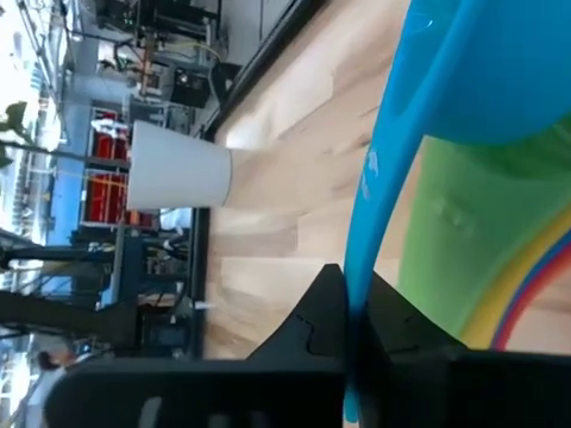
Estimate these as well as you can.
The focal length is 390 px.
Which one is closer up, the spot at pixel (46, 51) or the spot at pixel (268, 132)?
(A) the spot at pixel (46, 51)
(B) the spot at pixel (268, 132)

(B) the spot at pixel (268, 132)

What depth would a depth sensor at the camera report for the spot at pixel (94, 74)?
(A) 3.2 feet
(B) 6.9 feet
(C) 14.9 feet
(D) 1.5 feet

(C) 14.9 feet

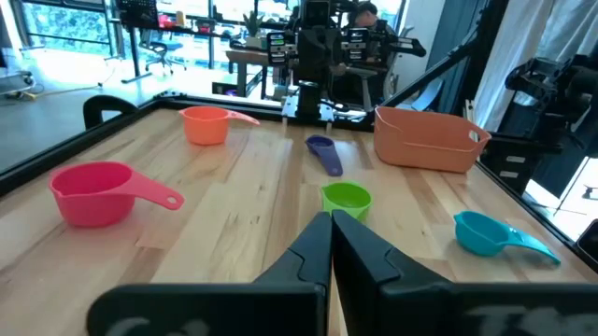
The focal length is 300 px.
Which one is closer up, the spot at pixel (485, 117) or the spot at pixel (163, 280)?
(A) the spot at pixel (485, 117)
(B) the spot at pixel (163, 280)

(B) the spot at pixel (163, 280)

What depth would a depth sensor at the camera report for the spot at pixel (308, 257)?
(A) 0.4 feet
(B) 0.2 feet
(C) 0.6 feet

(B) 0.2 feet

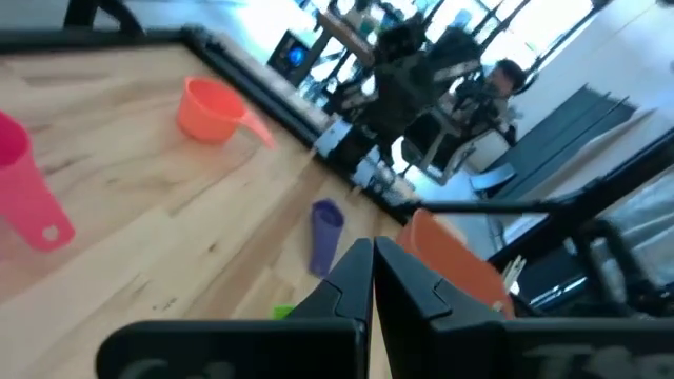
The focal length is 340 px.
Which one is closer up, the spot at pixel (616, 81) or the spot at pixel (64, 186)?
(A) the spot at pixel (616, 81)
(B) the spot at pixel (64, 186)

(B) the spot at pixel (64, 186)

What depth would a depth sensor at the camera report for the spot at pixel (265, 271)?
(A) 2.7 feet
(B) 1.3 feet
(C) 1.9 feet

(B) 1.3 feet

